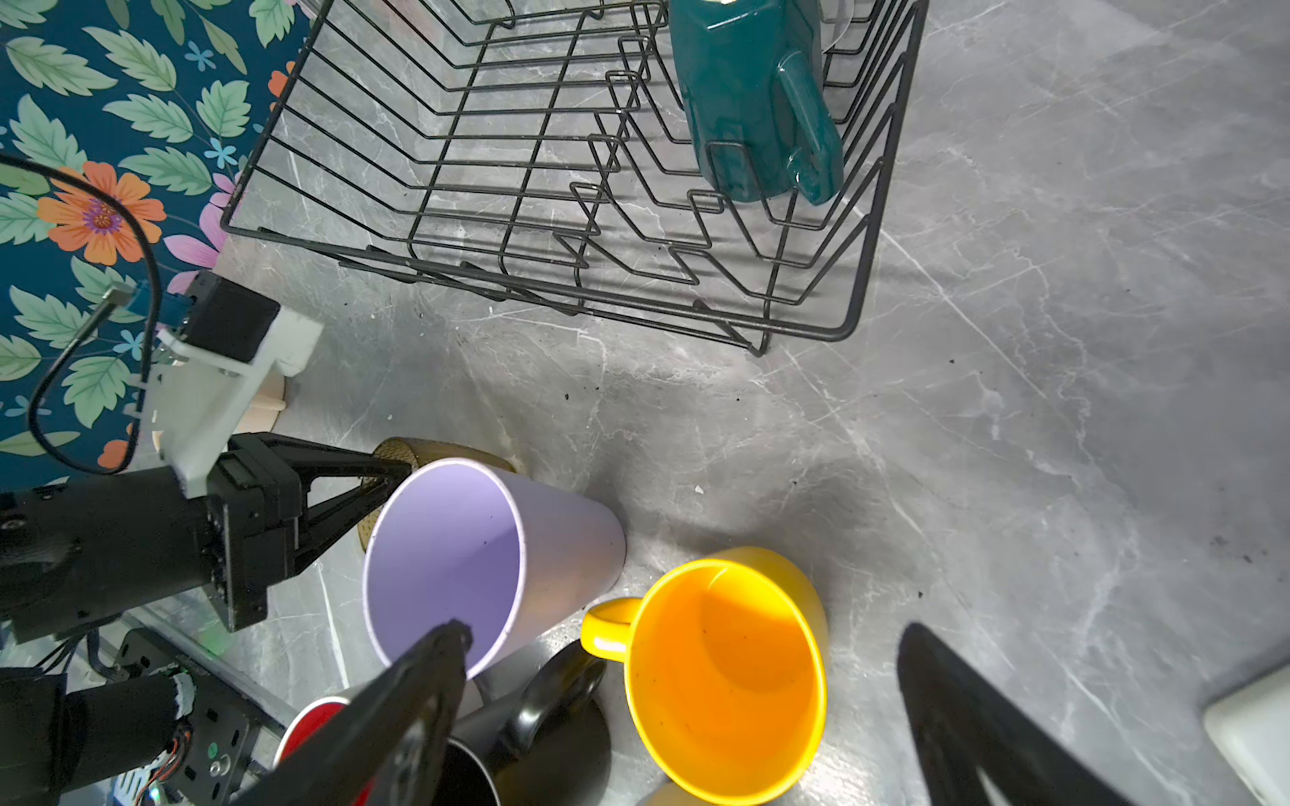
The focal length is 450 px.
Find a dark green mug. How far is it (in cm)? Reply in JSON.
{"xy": [746, 46], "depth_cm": 21.0}
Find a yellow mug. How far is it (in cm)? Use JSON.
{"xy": [719, 645], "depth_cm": 26.1}
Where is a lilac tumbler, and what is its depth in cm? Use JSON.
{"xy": [499, 552], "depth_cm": 27.1}
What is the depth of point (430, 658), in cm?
8.2
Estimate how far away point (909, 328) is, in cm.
27.9
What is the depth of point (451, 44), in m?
0.500
